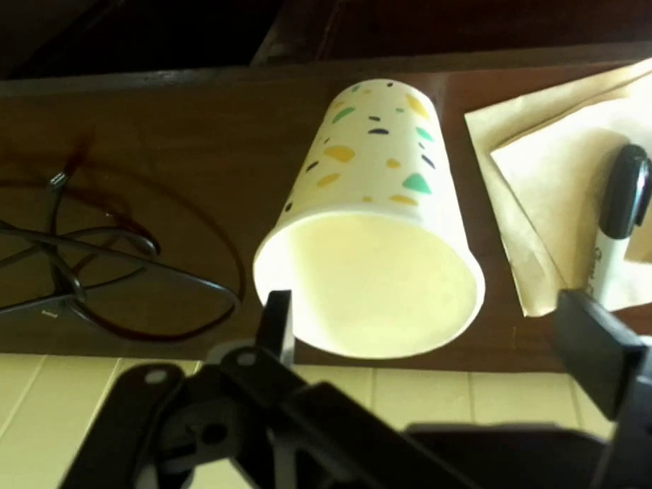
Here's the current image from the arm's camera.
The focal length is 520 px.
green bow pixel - Not in the image.
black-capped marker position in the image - x=624, y=200
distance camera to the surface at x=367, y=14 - 345mm.
